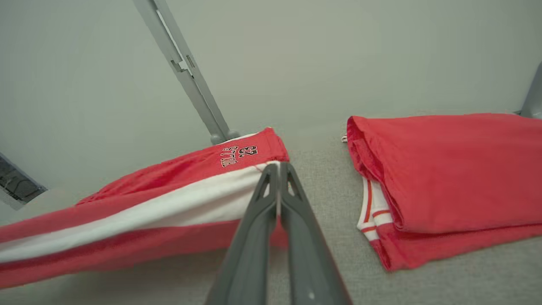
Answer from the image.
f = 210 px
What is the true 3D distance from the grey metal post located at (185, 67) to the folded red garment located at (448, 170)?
65.1 centimeters

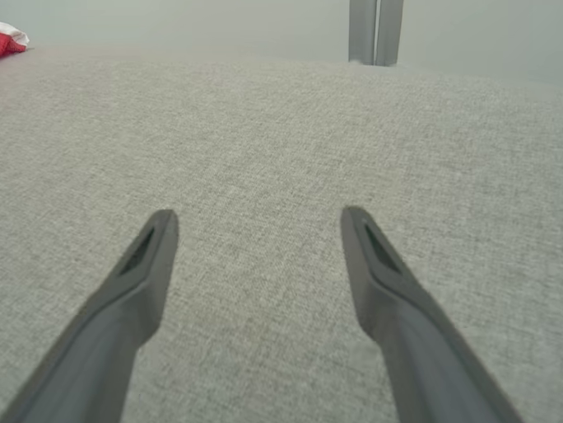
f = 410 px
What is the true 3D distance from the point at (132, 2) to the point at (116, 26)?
7.8 centimeters

